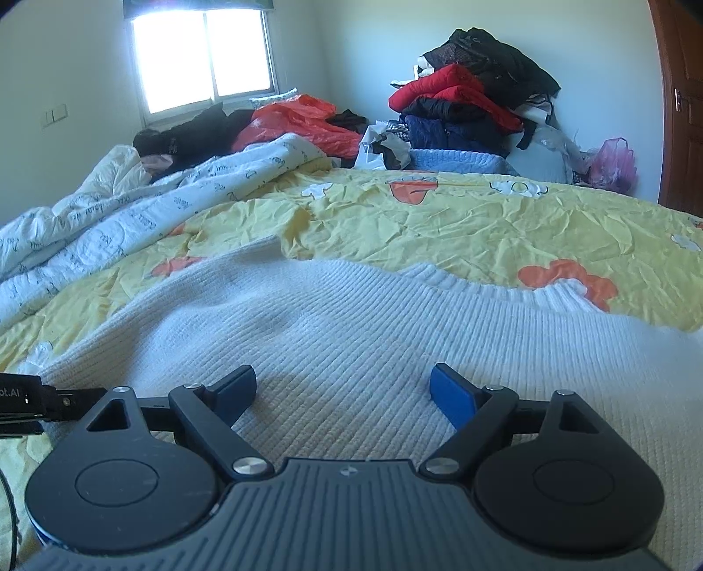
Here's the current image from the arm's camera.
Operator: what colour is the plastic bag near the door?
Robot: The plastic bag near the door is purple.
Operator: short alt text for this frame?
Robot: Gripper over a sweater on a bed
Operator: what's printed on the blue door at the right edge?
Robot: The door is brown, no print visible
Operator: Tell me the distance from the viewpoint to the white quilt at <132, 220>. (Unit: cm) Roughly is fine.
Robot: 47
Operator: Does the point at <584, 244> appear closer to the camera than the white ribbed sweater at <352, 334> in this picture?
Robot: nope
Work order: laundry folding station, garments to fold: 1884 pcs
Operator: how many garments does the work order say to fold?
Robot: The work order says to fold 1884 pcs.
